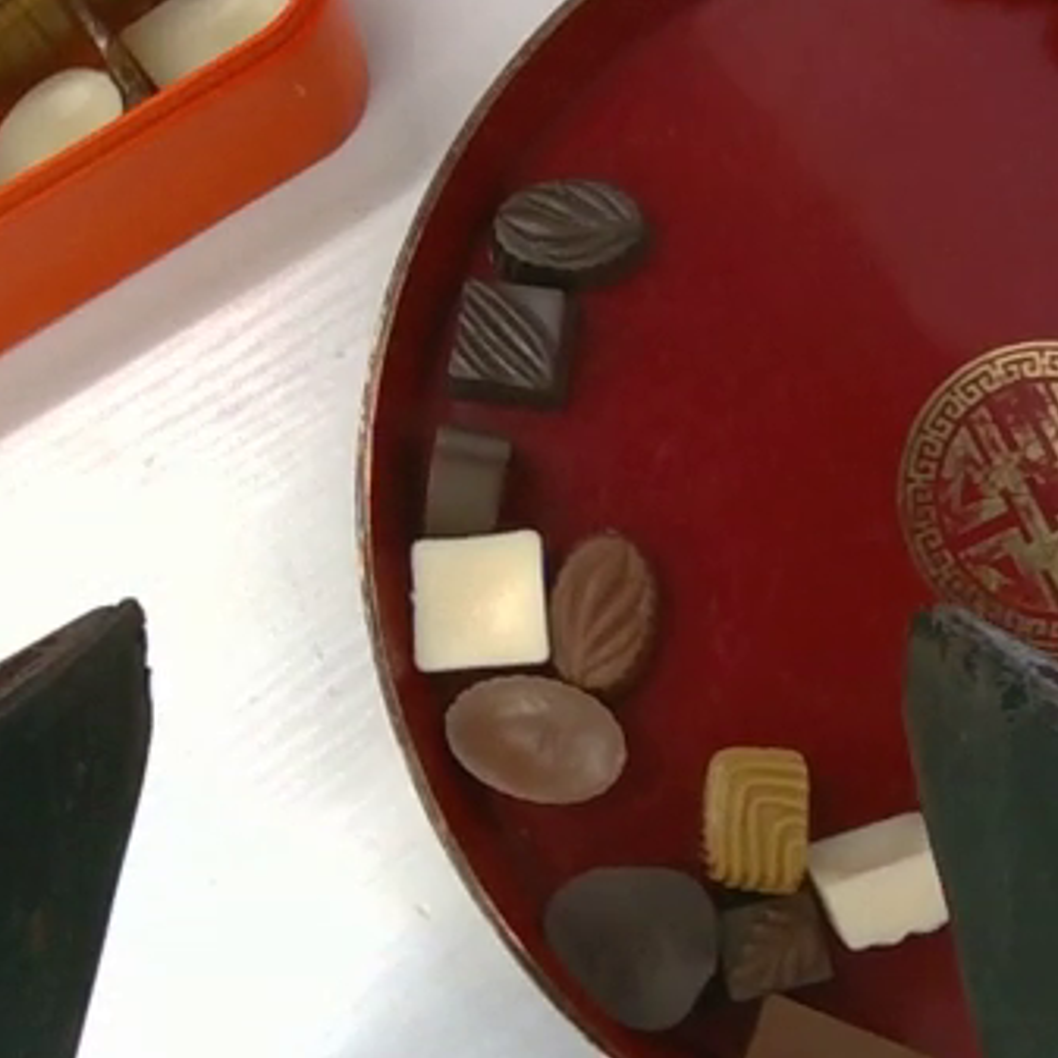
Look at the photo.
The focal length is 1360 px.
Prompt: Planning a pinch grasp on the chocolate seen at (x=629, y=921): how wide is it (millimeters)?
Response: Approx. 33 mm.

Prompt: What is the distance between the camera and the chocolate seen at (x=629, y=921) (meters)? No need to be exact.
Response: Approx. 0.27 m.

